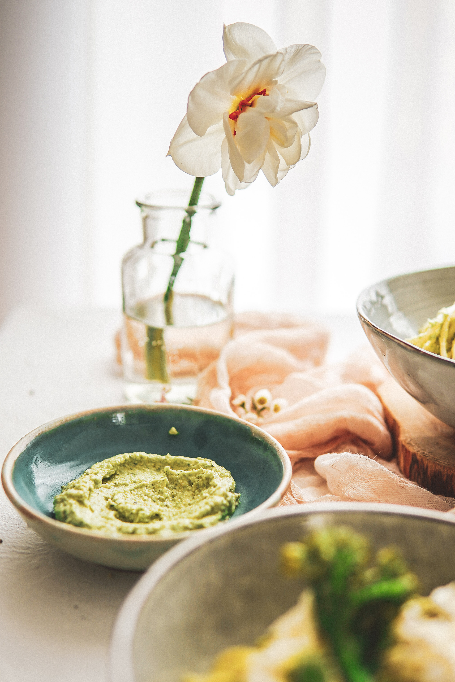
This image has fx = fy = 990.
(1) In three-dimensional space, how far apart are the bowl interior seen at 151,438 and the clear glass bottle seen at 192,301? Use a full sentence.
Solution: The distance of the bowl interior seen at 151,438 from the clear glass bottle seen at 192,301 is about 10.6 centimeters.
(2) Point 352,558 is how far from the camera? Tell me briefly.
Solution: The depth of point 352,558 is 28.4 centimeters.
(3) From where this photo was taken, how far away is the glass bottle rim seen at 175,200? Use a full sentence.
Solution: From the viewpoint of this photo, the glass bottle rim seen at 175,200 is 52.6 centimeters away.
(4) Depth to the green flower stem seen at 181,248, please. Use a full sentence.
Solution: As far as I can tell, the green flower stem seen at 181,248 is 48.4 centimeters from the camera.
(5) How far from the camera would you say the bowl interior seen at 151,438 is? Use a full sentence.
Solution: The depth at the bowl interior seen at 151,438 is 43.7 centimeters.
